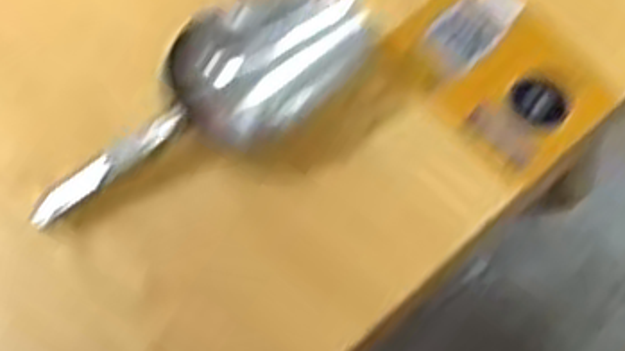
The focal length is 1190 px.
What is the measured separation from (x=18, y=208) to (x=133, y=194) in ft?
0.224

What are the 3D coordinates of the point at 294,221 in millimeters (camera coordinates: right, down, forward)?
(-10, 26, 680)

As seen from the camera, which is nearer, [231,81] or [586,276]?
[231,81]

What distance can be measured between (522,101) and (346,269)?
0.490 feet

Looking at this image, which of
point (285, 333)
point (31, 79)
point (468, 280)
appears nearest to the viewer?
point (285, 333)

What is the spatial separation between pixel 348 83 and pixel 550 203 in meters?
0.868

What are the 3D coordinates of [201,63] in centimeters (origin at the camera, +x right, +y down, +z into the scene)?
(-6.4, -6.5, 69.1)

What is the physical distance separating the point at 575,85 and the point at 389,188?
132 millimetres

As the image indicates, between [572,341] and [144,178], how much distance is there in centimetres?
90.8

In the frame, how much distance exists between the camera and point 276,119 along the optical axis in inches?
27.24

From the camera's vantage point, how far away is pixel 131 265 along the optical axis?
26.94 inches

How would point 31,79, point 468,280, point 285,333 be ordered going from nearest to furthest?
point 285,333, point 31,79, point 468,280

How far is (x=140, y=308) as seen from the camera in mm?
679

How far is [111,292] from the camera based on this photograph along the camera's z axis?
2.235 feet

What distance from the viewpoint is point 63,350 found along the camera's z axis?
673mm

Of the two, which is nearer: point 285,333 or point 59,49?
point 285,333

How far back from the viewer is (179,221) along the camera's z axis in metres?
0.687

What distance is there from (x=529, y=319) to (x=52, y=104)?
0.806 metres

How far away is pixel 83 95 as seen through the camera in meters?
0.721

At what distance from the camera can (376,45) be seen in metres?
0.720

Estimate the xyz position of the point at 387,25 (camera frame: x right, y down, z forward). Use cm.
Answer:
(4.6, -9.2, 73.1)

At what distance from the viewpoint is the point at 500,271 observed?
1.508 m

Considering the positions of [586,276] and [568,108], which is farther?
[586,276]
